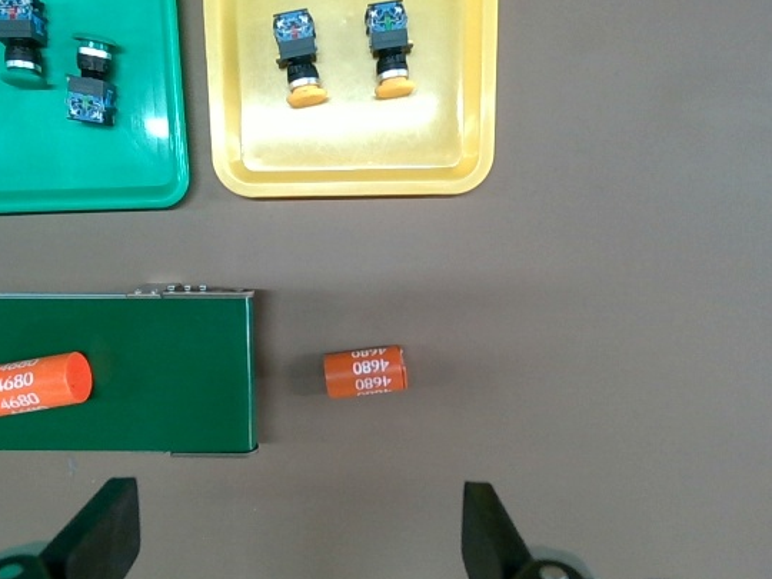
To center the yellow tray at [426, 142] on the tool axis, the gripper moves 9.7 cm right and 16.3 cm up.
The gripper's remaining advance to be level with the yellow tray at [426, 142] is 40.0 cm.
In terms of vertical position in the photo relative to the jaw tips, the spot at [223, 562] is further down.
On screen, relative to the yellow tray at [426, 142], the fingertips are lower.
